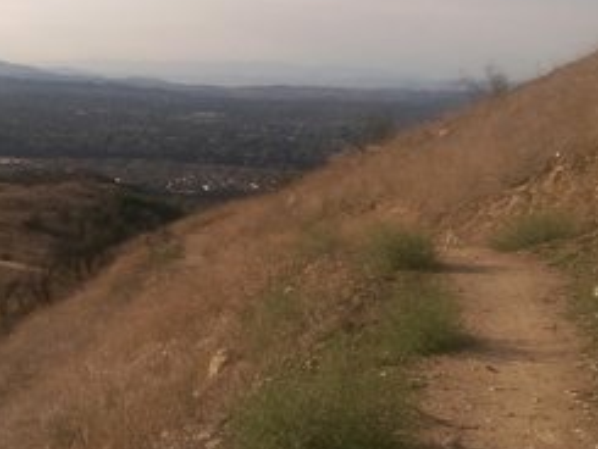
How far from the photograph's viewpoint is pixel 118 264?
25063 millimetres

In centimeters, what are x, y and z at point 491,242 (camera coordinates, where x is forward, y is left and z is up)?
(1489, -215, -20)

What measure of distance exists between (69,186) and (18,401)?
3316cm

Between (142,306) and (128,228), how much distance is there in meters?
23.1

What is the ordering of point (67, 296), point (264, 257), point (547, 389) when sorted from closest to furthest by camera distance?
1. point (547, 389)
2. point (264, 257)
3. point (67, 296)

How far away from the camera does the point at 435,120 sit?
2845 cm

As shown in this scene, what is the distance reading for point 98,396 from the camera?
12575 mm

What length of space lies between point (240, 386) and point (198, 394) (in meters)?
0.59

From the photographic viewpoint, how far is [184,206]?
1982 inches

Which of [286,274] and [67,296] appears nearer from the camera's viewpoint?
[286,274]

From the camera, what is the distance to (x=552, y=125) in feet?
60.8

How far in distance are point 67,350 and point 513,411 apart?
10.7 meters

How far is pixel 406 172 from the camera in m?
21.2

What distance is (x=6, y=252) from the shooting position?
3905cm

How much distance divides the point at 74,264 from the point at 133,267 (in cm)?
542

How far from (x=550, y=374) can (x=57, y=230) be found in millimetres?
33404

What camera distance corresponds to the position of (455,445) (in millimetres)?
8387

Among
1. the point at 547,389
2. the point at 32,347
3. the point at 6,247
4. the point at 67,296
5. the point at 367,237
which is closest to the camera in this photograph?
the point at 547,389

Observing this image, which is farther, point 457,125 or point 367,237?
point 457,125

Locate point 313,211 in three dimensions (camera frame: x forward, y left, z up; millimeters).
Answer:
(20976, -203, 225)

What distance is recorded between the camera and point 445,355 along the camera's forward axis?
10.5 meters

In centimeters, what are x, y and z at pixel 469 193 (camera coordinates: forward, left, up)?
(1761, -226, 42)

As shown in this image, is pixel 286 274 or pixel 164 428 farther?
pixel 286 274
